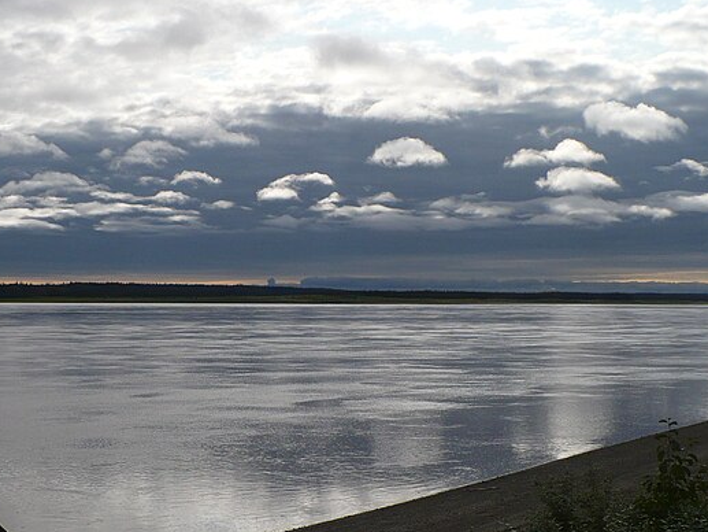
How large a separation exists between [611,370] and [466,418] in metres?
25.5

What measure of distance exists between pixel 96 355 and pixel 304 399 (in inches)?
1415

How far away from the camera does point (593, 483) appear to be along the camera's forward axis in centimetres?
1540

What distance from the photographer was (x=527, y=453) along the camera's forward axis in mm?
31077

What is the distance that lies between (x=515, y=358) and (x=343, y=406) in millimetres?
33442

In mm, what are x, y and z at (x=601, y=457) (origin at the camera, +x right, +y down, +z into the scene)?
(6766, 5227, 28409)

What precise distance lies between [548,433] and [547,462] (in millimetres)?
6460

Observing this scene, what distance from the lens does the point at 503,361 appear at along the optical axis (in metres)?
71.6

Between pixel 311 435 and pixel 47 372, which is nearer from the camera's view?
pixel 311 435

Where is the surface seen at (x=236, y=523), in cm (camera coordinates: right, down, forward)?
(-254, 555, 2224)

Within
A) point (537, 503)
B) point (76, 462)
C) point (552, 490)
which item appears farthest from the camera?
point (76, 462)

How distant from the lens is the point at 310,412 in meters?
41.4

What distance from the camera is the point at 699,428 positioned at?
107 ft

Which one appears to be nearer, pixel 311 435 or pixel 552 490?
pixel 552 490

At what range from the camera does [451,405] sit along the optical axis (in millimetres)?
43742

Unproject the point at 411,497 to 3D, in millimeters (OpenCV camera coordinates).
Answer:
(1369, 5497, 24605)

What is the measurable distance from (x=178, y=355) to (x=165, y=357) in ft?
4.93

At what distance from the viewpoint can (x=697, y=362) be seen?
6930 cm

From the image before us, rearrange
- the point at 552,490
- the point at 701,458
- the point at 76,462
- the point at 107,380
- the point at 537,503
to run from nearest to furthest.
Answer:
the point at 552,490 < the point at 537,503 < the point at 701,458 < the point at 76,462 < the point at 107,380

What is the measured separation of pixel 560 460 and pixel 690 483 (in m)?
15.6

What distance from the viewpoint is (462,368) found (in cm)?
6490

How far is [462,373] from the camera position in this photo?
60.4 metres

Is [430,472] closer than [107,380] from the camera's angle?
Yes
